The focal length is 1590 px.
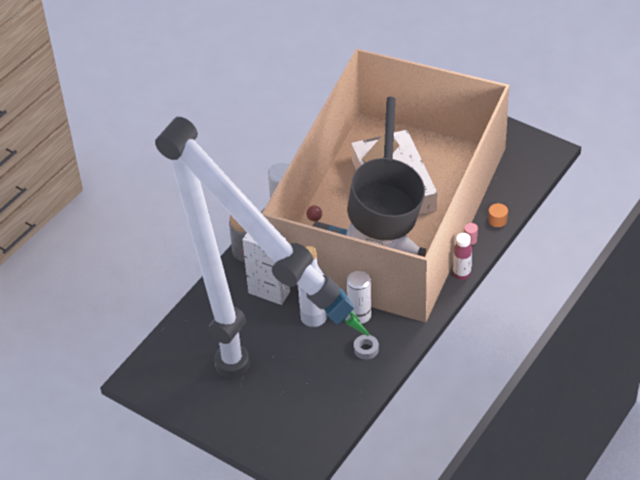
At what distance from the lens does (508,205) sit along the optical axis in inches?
154.08

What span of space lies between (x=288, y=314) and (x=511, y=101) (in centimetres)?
202.8

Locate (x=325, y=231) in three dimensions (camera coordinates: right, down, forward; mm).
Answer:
(12, -19, 3585)

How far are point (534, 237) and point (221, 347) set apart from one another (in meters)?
1.79

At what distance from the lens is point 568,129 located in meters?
5.39

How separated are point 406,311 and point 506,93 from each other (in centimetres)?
61.0

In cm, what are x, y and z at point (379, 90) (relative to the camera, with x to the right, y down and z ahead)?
(15.1, -38.1, 405.6)

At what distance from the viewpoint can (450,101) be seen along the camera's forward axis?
3987 mm

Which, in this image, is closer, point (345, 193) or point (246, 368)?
point (246, 368)

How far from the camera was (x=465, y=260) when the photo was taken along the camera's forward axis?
370.9cm

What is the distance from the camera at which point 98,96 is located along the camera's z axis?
5.59 meters

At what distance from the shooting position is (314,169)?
12.802ft

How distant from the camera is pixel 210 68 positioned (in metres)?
5.66

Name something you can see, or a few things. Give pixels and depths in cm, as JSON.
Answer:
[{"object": "pot", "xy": [385, 191], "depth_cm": 373.8}, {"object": "can", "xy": [360, 294], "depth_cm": 360.2}]

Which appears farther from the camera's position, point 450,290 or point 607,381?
point 607,381

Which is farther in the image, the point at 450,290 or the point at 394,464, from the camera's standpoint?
the point at 394,464

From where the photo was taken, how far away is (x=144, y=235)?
16.870 ft

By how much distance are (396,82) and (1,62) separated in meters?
1.29
